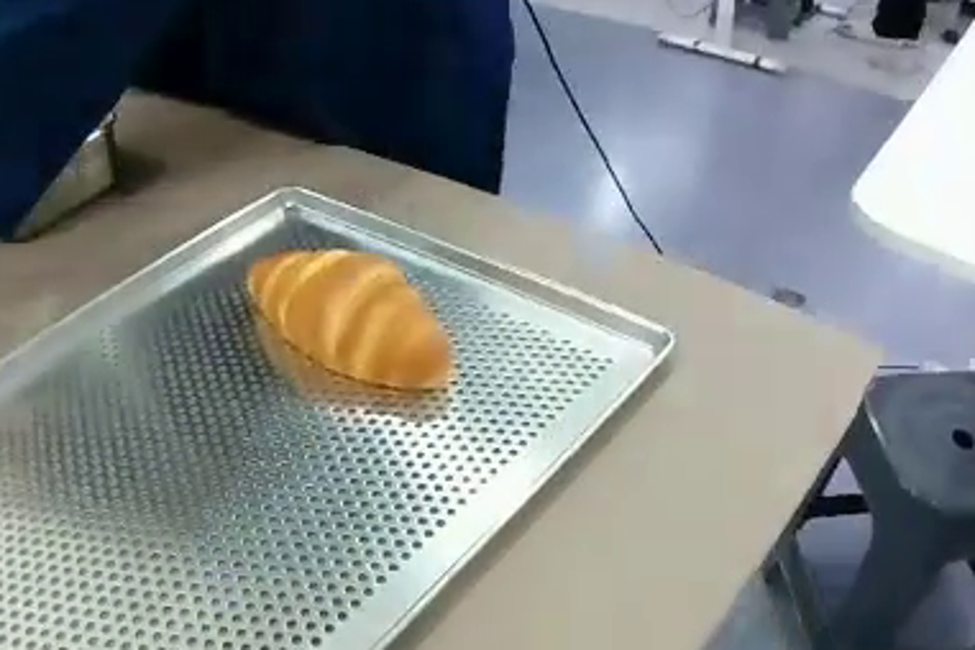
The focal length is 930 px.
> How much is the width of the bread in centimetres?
6.6 centimeters
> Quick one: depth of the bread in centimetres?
47.1 centimeters
